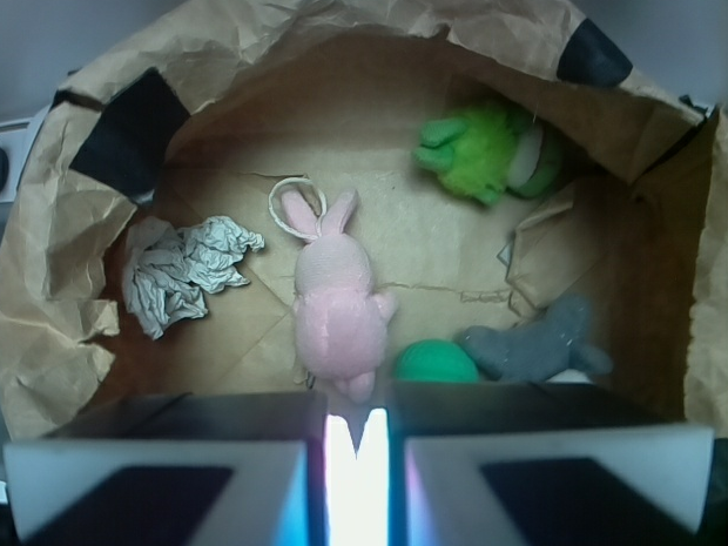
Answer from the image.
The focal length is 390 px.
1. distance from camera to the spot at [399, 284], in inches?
7.5 in.
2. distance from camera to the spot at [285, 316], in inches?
7.5 in.
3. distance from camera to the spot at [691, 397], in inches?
4.3 in.
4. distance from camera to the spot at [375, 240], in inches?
7.5 in.
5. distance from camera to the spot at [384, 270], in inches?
7.5 in.
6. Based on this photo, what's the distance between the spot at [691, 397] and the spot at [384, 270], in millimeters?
124 mm.
